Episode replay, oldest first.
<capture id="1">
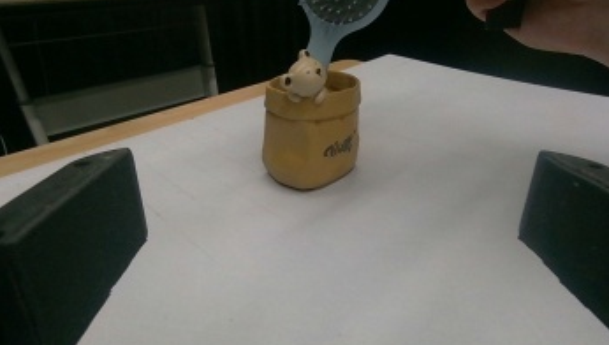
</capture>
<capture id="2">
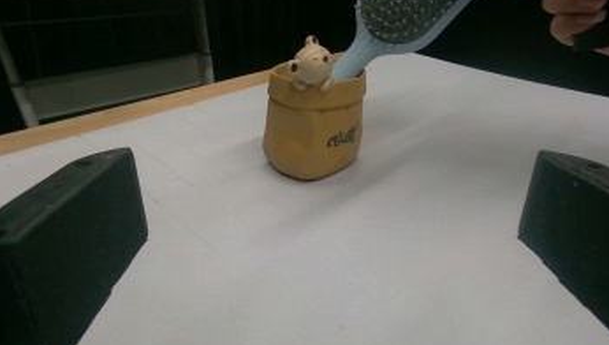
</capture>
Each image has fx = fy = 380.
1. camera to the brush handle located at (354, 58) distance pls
29.2 cm.
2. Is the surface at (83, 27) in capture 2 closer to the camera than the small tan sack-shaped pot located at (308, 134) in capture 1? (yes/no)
No.
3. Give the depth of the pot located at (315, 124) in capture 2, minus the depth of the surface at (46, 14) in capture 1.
-63.7 cm.
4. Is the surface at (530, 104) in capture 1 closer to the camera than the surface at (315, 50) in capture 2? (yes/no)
No.
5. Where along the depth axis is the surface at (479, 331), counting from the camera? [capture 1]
19.1 cm.
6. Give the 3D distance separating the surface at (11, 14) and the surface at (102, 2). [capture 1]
20.5 cm.
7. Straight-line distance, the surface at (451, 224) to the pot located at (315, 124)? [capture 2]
12.0 cm.
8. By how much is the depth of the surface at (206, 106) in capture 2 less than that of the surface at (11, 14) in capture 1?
43.4 cm.
